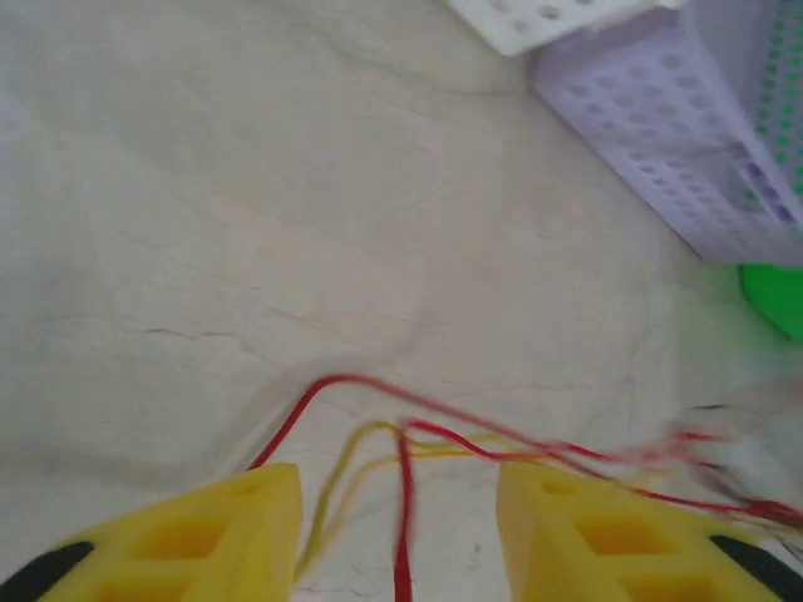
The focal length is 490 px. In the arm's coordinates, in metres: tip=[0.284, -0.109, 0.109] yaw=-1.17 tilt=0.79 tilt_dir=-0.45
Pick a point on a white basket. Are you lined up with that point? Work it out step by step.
White basket: at (684, 97)
Where the gripper would land if lowered vertically: (230, 414)
Error right in the image ≈ 0.176 m
Error up in the image ≈ 0.131 m
Image right, in the arm's axes = (cos(yaw), sin(yaw)) = (cos(-1.17), sin(-1.17)) = (0.390, -0.921)
Image up, in the arm's axes = (-sin(yaw), cos(yaw)) = (0.921, 0.390)
Move = error right · image right + error up · image up = 0.176 · (0.390, -0.921) + 0.131 · (0.921, 0.390) = (0.189, -0.111) m
Goal = tip + move = (0.284, -0.109) + (0.189, -0.111) = (0.473, -0.220) m
Length of the move = √(0.189² + (-0.111)²) = 0.219 m
Lined up (within 0.02 m)? 0.219 ≥ 0.02, so no
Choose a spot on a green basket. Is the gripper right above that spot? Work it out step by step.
Green basket: at (773, 289)
Where the gripper would land if lowered vertically: (230, 414)
Error right in the image ≈ 0.429 m
Error up in the image ≈ 0.055 m
Image right, in the arm's axes = (cos(yaw), sin(yaw)) = (cos(-1.17), sin(-1.17)) = (0.390, -0.921)
Image up, in the arm's axes = (-sin(yaw), cos(yaw)) = (0.921, 0.390)
Move = error right · image right + error up · image up = 0.429 · (0.390, -0.921) + 0.055 · (0.921, 0.390) = (0.218, -0.374) m
Goal = tip + move = (0.284, -0.109) + (0.218, -0.374) = (0.502, -0.483) m
Length of the move = √(0.218² + (-0.374)²) = 0.433 m
Lined up (within 0.02 m)? 0.433 ≥ 0.02, so no
